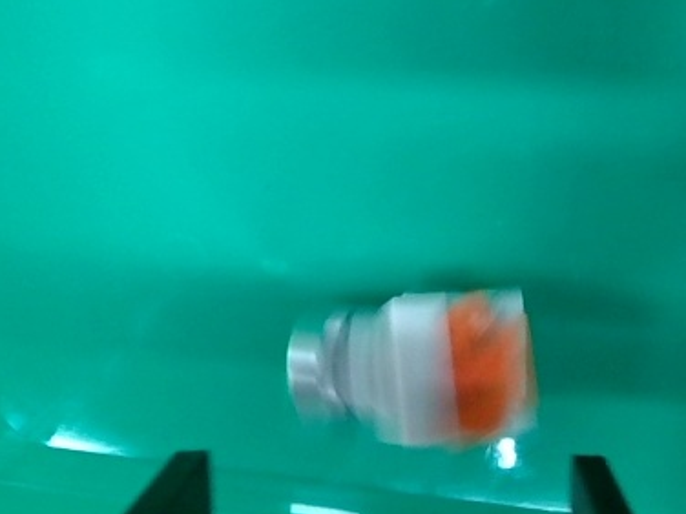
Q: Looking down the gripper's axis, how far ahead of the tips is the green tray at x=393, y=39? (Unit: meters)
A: 0.025 meters more.
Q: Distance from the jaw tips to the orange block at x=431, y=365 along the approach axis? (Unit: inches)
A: Approximately 1.5 inches.
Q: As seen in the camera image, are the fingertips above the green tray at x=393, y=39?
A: Nope.
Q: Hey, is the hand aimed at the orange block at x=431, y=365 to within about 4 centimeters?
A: yep
